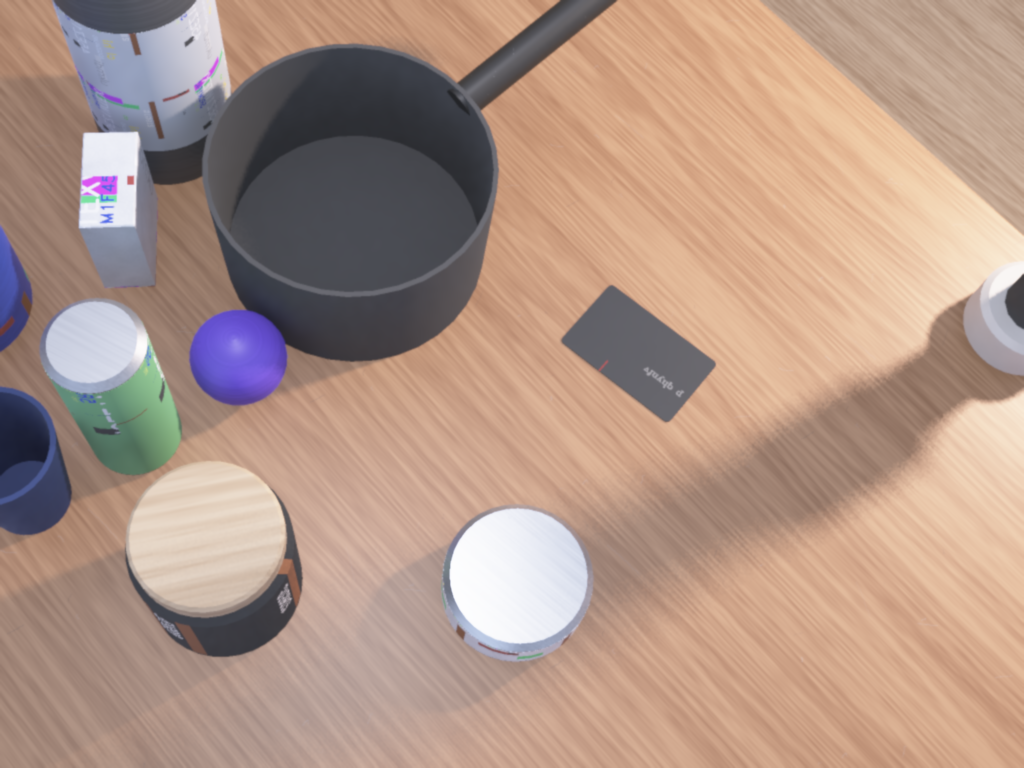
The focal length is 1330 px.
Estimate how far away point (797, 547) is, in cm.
80.2
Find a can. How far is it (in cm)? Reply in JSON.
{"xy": [516, 582], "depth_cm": 74.3}
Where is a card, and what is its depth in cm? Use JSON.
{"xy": [639, 353], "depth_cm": 84.2}
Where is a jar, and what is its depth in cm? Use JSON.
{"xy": [214, 558], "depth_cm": 66.6}
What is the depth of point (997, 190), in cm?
178.9
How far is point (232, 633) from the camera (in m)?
0.694
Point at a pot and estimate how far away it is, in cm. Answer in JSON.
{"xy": [364, 188], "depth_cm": 86.8}
